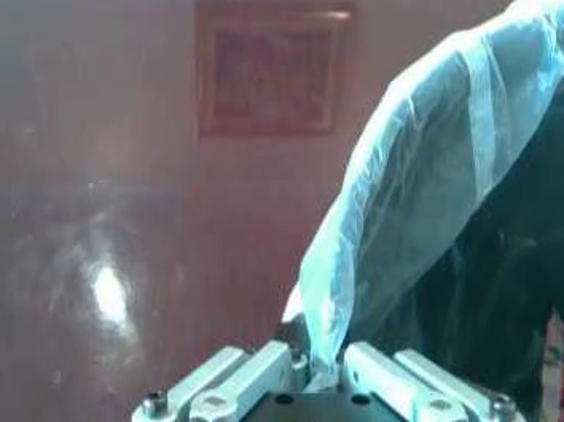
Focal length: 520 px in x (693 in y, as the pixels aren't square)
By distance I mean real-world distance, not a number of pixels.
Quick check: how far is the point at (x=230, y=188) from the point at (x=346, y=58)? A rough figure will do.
about 28 centimetres
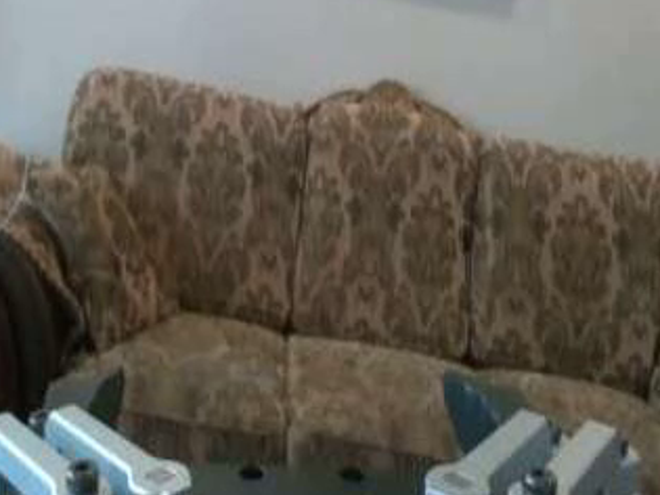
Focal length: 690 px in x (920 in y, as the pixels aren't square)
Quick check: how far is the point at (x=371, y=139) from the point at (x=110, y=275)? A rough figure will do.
about 86 centimetres
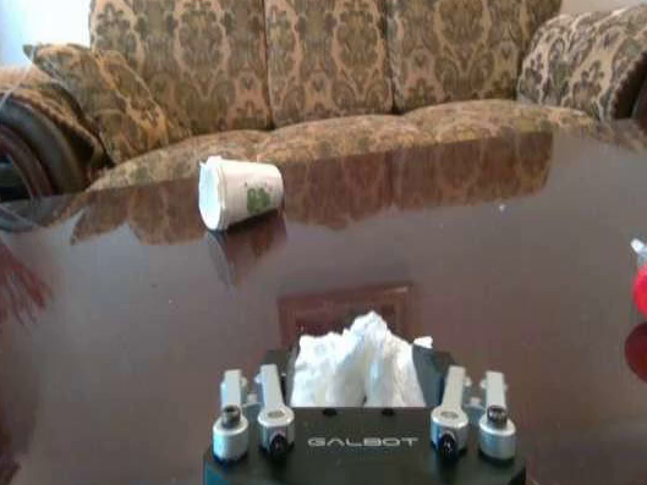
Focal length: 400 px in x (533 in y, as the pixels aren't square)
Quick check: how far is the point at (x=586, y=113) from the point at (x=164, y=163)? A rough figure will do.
about 129 centimetres
